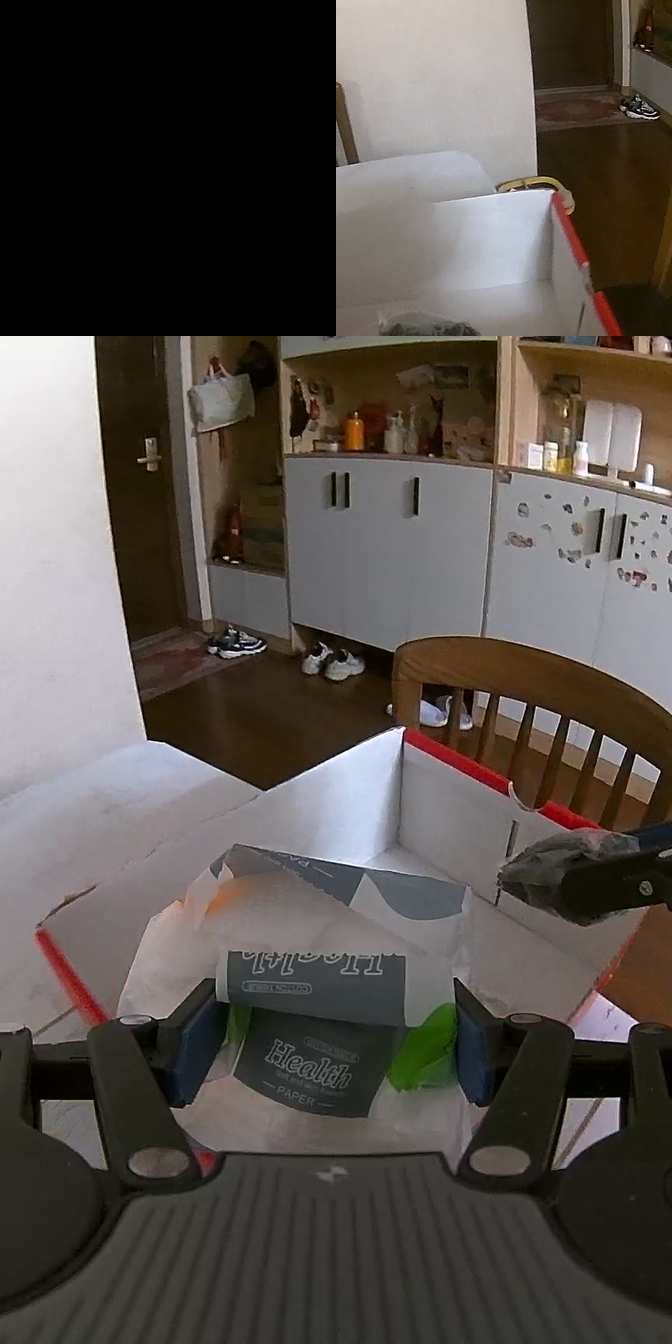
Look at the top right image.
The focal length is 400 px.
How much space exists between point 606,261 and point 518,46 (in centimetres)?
85.8

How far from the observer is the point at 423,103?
1.296 m

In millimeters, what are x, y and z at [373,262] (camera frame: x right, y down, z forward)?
(-121, 87, 352)

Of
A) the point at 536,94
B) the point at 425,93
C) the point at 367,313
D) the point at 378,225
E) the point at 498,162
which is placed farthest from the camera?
the point at 536,94

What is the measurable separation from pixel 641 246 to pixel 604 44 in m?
1.896

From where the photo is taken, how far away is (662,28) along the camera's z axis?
240.6 centimetres

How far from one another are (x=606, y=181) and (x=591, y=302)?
1813 millimetres

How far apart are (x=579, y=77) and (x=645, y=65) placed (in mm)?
545

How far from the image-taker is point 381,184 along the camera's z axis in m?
0.588

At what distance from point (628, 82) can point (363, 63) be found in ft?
7.521

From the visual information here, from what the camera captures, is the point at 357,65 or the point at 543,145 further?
the point at 543,145

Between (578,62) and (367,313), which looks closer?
(367,313)

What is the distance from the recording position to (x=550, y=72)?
296.1 cm

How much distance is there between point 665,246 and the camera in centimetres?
76.8

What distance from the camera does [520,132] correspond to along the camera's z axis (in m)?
1.427

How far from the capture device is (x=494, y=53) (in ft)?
4.177

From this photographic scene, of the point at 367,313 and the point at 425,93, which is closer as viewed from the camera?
the point at 367,313

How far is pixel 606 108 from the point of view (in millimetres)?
2785

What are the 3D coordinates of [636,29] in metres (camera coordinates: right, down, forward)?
(1.003, -1.048, 2.744)

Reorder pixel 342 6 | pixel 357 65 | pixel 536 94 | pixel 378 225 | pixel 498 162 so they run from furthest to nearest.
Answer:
pixel 536 94 > pixel 498 162 > pixel 357 65 > pixel 342 6 > pixel 378 225

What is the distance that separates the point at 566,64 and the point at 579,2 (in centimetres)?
49.5

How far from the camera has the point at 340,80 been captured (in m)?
1.190

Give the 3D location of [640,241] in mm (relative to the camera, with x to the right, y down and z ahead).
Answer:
(582, 281, 1600)
